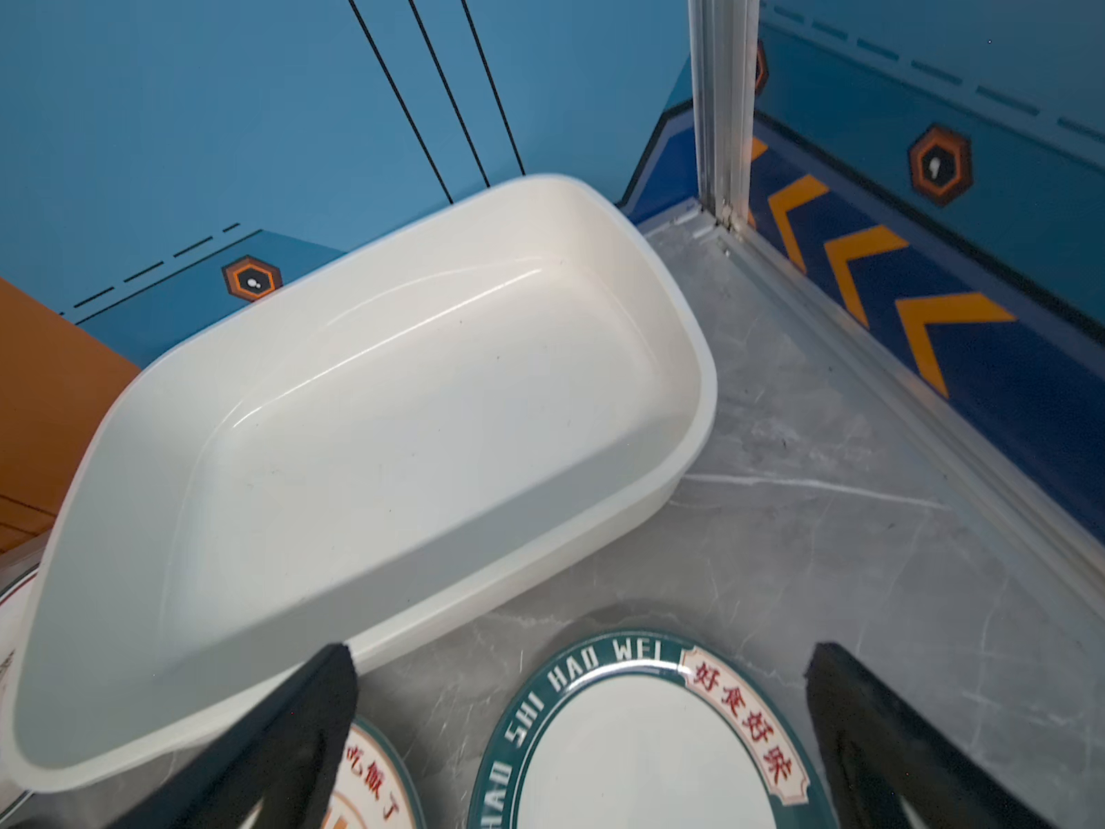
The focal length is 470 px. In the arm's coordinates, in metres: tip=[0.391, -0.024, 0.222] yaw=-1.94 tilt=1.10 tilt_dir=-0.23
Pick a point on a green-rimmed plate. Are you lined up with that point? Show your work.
Green-rimmed plate: pixel (633, 754)
Where the gripper would land, going straight down: (672, 721)
Error right in the picture ≈ -0.023 m
Error up in the picture ≈ -0.013 m
Picture right, in the arm's axes = (cos(yaw), sin(yaw)) = (cos(-1.94), sin(-1.94)) = (-0.361, -0.933)
Picture up, in the arm's axes = (-sin(yaw), cos(yaw)) = (0.933, -0.361)
Move = error right × picture right + error up × picture up = -0.023 × (-0.361, -0.933) + (-0.013) × (0.933, -0.361) = (-0.004, 0.026) m
Target = tip + move = (0.391, -0.024) + (-0.004, 0.026) = (0.387, 0.002) m
Distance to move = √((-0.004)² + 0.026²) = 0.026 m
Lined up (within 0.02 m)? 0.026 ≥ 0.02, so no
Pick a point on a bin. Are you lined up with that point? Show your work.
Bin: pixel (374, 430)
Where the gripper would land, going straight down: (672, 721)
Error right in the picture ≈ -0.240 m
Error up in the picture ≈ 0.212 m
Picture right, in the arm's axes = (cos(yaw), sin(yaw)) = (cos(-1.94), sin(-1.94)) = (-0.361, -0.933)
Picture up, in the arm's axes = (-sin(yaw), cos(yaw)) = (0.933, -0.361)
Move = error right × picture right + error up × picture up = -0.240 × (-0.361, -0.933) + 0.212 × (0.933, -0.361) = (0.284, 0.147) m
Target = tip + move = (0.391, -0.024) + (0.284, 0.147) = (0.675, 0.123) m
Distance to move = √(0.284² + 0.147²) = 0.320 m
Lined up (within 0.02 m)? 0.320 ≥ 0.02, so no
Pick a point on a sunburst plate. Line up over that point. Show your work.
Sunburst plate: pixel (367, 782)
Where the gripper would land, going straight down: (672, 721)
Error right in the picture ≈ -0.180 m
Error up in the picture ≈ -0.025 m
Picture right, in the arm's axes = (cos(yaw), sin(yaw)) = (cos(-1.94), sin(-1.94)) = (-0.361, -0.933)
Picture up, in the arm's axes = (-sin(yaw), cos(yaw)) = (0.933, -0.361)
Move = error right × picture right + error up × picture up = -0.180 × (-0.361, -0.933) + (-0.025) × (0.933, -0.361) = (0.042, 0.177) m
Target = tip + move = (0.391, -0.024) + (0.042, 0.177) = (0.433, 0.153) m
Distance to move = √(0.042² + 0.177²) = 0.182 m
Already lined up (within 0.02 m)? 0.182 ≥ 0.02, so no
